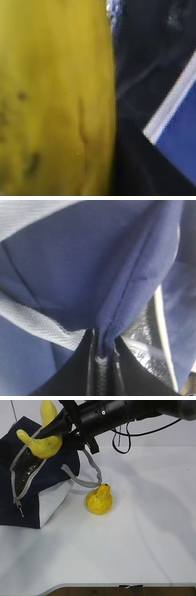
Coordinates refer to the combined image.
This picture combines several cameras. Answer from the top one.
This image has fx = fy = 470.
Query: Tell me how far into the scene the banana at (x=26, y=76) sits, measured from the camera. Round it.
Result: Measured from the camera, the banana at (x=26, y=76) is 8 cm away.
Query: Need depth of the point at (x=85, y=72) from the camera. Round it.
Result: The estimated depth of the point at (x=85, y=72) from the camera is 8 cm.
Query: How far from the camera would you say the point at (x=9, y=108) is? Round it.
Result: The distance from the camera to the point at (x=9, y=108) is 8 cm.
Query: Let me know the depth of the point at (x=18, y=11). Round it.
Result: Relative to the camera, the point at (x=18, y=11) sits at a depth of 7 cm.
Query: How far does the point at (x=85, y=72) sit from the banana at (x=26, y=76)? Round it.
Result: The distance separating the banana at (x=26, y=76) and the point at (x=85, y=72) is roughly 1 cm.
Query: Find the distance between the point at (x=50, y=7) and the camera. Round it.
Result: The depth of the point at (x=50, y=7) is 7 cm.
Query: How much distance lies between the point at (x=50, y=7) and the point at (x=24, y=142), point to point? Round it.
Result: Between the point at (x=50, y=7) and the point at (x=24, y=142), the distance is 2 cm.
Query: How far is it from the point at (x=154, y=175) over to the point at (x=59, y=68)? Round it.
Result: The estimated distance from the point at (x=59, y=68) to the point at (x=154, y=175) is 3 cm.
